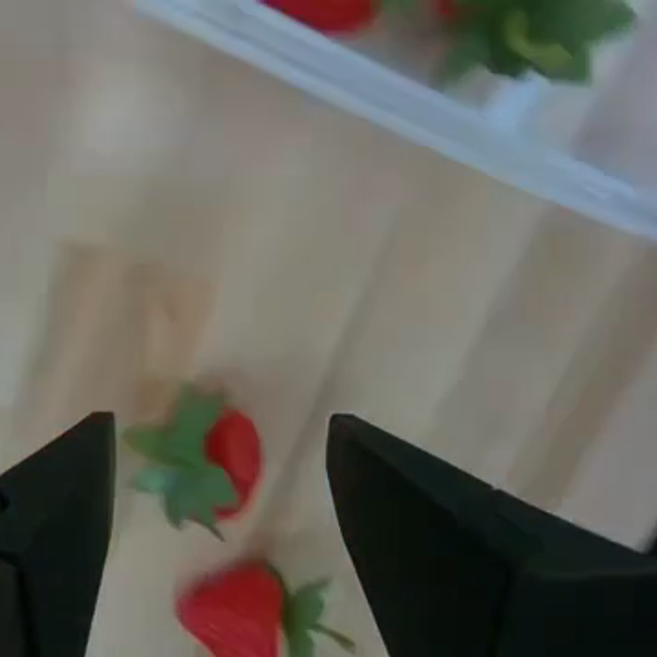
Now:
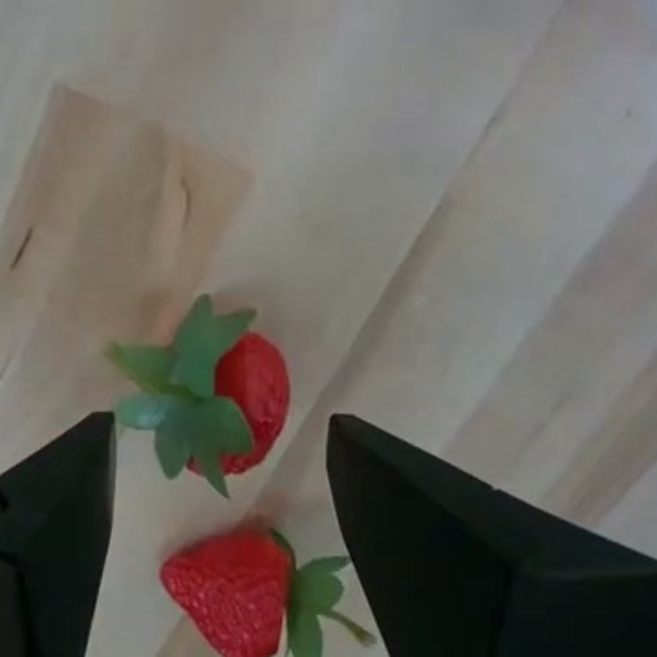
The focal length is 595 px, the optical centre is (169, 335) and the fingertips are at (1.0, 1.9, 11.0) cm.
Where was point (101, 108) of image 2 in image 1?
[98, 256]
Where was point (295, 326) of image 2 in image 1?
[263, 397]
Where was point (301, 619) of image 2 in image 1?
[296, 636]
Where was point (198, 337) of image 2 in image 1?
[187, 416]
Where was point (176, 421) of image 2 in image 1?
[175, 484]
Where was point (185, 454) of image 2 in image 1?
[186, 509]
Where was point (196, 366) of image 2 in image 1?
[188, 438]
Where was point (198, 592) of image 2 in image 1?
[209, 621]
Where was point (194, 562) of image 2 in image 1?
[203, 597]
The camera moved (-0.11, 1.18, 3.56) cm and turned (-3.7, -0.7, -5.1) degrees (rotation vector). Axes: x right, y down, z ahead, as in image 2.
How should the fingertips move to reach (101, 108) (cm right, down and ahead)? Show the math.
Same point in image 1: (98, 256)
Lens distortion: small
With the camera's turn undone = (98, 256) rotated by (3.7, 0.7, 5.1) degrees = (114, 211)
Disparity in y = 211 - 108 = 103 px
Pixels from centre = 211 - 335 = -124 px
Depth = (focal length · move down - pixels from centre · move ahead) / disparity = (595 · 1.18 - (-124) · 3.56) / 103 = (702.1 - (-441.44)) / 103 = 1143.54 / 103 = 11.1 cm
Right of the camera = (x - centre x) · depth / focal length = (101 - 169) · 11.1 / 595 = -1.3 cm
Down from the camera = (y - centre y) · depth / focal length = (108 - 335) · 11.1 / 595 = -4.2 cm
Offset = (right, down, depth) - fingertips = (-1.3, -4.2, 11.1) - (1.0, 1.9, 11.0) = (-2.3, -6.1, 0.1) cm
If I closed now, would that point be between the fingertips? no
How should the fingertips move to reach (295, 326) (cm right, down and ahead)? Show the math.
Same point in image 1: (263, 397)
Lens distortion: small
With the camera's turn undone = (263, 397) rotated by (3.7, 0.7, 5.1) degrees = (266, 367)
Disparity in y = 367 - 326 = 41 px
Pixels from centre = 367 - 335 = 32 px
Depth = (focal length · move down - pixels from centre · move ahead) / disparity = (595 · 1.18 - 32 · 3.56) / 41 = (702.1 - 113.92) / 41 = 588.18 / 41 = 14.3 cm
Right of the camera = (x - centre x) · depth / focal length = (295 - 169) · 14.3 / 595 = 3.0 cm
Down from the camera = (y - centre y) · depth / focal length = (326 - 335) · 14.3 / 595 = -0.2 cm
Offset = (right, down, depth) - fingertips = (3.0, -0.2, 14.3) - (1.0, 1.9, 11.0) = (2.0, -2.1, 3.3) cm
If I closed now, would that point be between the fingertips? no
